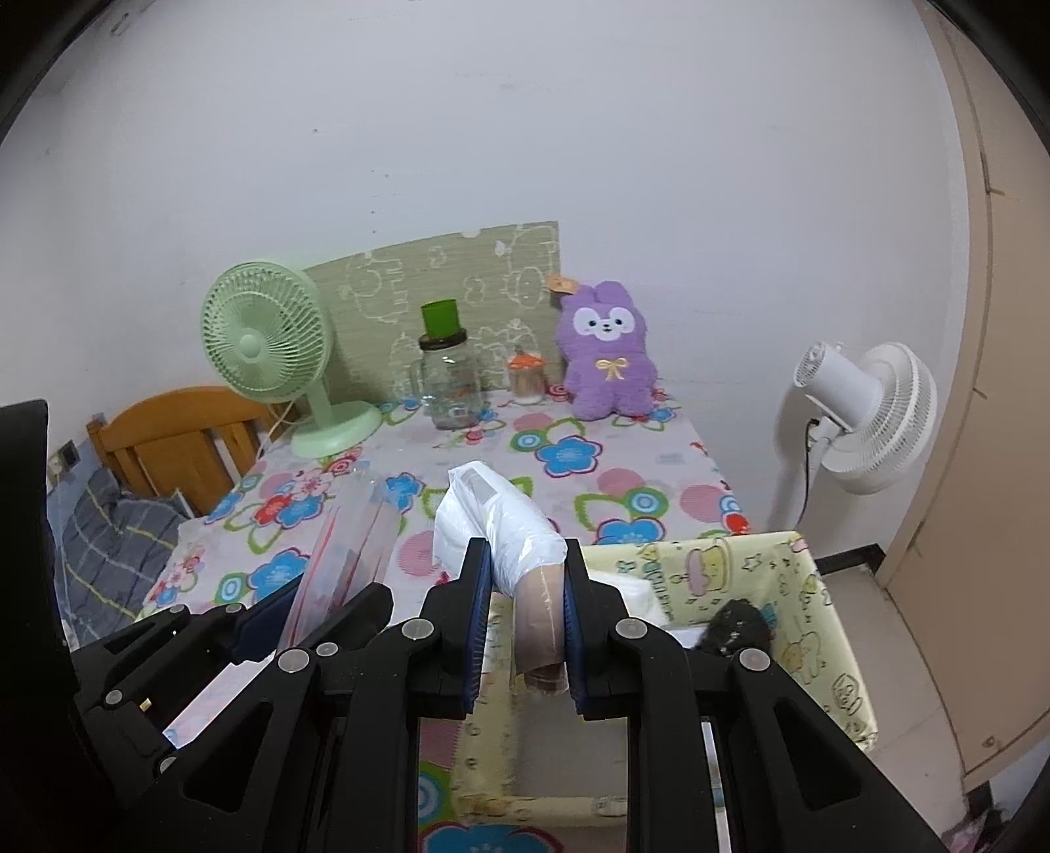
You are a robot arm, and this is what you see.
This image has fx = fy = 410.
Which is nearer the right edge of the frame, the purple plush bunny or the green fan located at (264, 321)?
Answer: the purple plush bunny
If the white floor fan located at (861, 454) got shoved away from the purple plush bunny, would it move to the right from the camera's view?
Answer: yes
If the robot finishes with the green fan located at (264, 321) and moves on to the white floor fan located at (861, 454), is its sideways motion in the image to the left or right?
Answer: right
